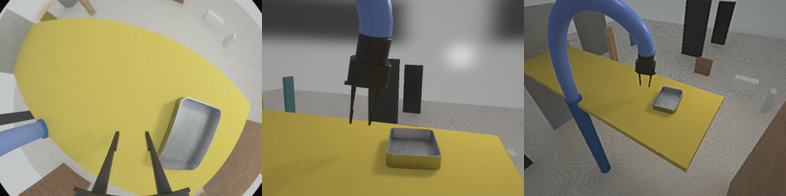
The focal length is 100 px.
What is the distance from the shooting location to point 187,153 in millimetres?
205

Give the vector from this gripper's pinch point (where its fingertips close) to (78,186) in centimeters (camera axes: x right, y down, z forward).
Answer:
(-90.5, 147.1, 83.4)

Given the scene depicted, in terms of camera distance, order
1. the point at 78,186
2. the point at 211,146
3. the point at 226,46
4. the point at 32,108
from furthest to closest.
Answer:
the point at 78,186
the point at 226,46
the point at 32,108
the point at 211,146

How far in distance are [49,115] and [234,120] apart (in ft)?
2.184

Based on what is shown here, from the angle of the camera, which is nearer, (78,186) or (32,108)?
(32,108)

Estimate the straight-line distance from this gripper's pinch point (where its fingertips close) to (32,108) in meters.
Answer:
0.527

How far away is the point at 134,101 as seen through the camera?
22.8cm

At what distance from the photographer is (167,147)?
21.5 centimetres

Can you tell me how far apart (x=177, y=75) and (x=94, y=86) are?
0.213 metres

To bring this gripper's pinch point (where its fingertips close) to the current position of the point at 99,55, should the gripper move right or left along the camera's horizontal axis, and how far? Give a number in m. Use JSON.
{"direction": "left", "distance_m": 0.089}

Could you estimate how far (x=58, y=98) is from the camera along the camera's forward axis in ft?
0.876

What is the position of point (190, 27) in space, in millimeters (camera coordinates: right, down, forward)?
(831, -995, 923)

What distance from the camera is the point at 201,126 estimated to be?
0.200 m

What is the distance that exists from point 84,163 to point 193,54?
1.581 ft

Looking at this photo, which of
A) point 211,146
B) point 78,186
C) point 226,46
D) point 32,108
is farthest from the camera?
point 78,186

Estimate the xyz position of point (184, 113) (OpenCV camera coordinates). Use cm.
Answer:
(12.9, 3.8, 20.8)

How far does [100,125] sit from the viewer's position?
24.3cm

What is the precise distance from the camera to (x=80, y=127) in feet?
0.833

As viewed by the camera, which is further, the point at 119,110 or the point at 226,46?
the point at 226,46

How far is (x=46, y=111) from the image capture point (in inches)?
11.12

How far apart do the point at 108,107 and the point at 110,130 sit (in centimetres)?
6.0

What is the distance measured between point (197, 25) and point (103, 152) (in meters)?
1.762

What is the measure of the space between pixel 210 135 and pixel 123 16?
1595mm

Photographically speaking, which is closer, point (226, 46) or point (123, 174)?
point (123, 174)

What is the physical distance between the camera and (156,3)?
3.208ft

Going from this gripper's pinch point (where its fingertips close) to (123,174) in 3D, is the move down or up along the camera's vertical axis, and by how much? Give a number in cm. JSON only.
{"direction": "down", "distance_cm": 18.4}

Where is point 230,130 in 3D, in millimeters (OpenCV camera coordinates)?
(322, 105, 183)
